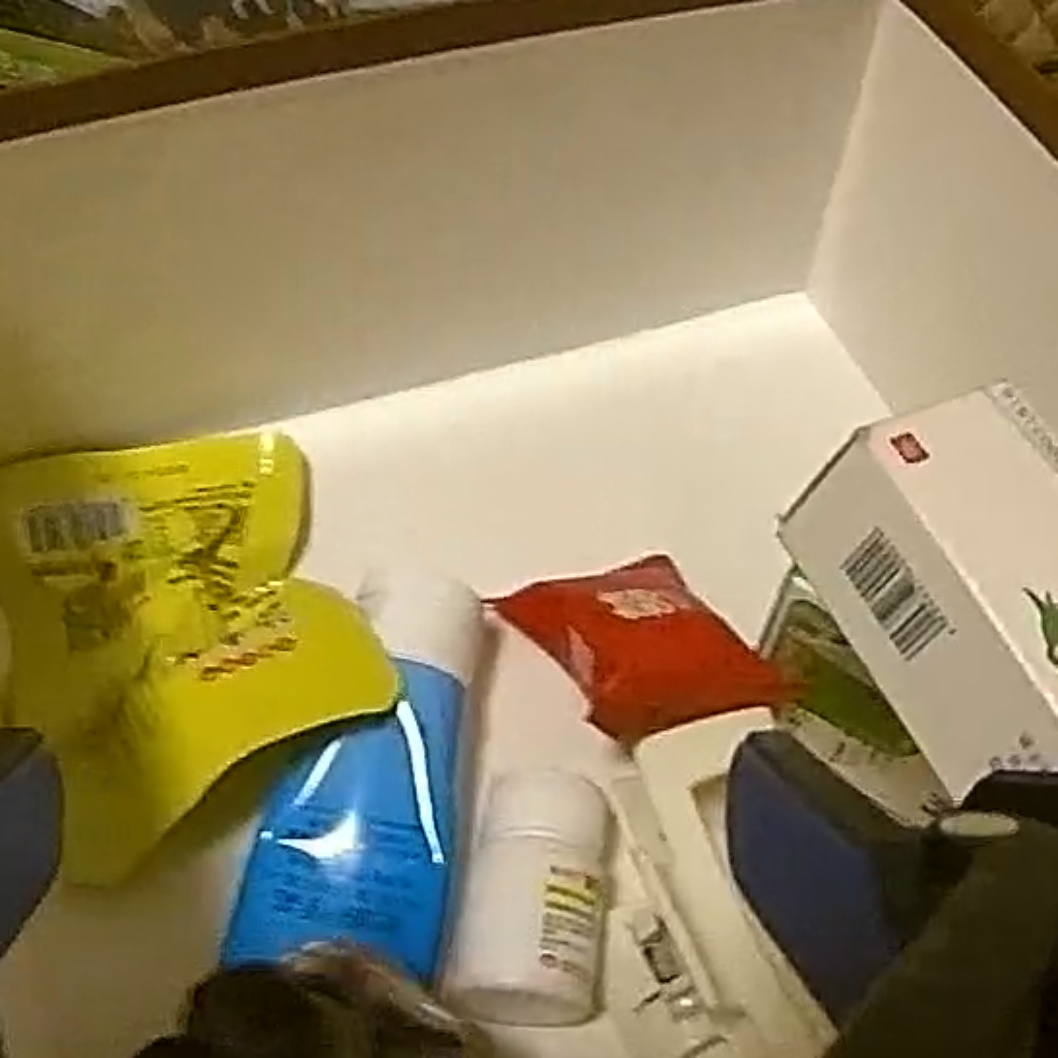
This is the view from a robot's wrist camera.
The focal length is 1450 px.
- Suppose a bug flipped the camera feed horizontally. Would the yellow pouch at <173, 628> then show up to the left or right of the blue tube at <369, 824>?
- Right.
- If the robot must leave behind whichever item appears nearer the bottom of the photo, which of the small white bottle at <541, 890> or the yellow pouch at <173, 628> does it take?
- The yellow pouch.
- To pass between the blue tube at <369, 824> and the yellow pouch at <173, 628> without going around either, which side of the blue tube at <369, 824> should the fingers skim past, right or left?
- Left.
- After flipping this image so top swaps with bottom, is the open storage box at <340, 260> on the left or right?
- Left.
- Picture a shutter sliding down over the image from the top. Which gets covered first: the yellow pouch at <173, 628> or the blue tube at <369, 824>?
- The yellow pouch.
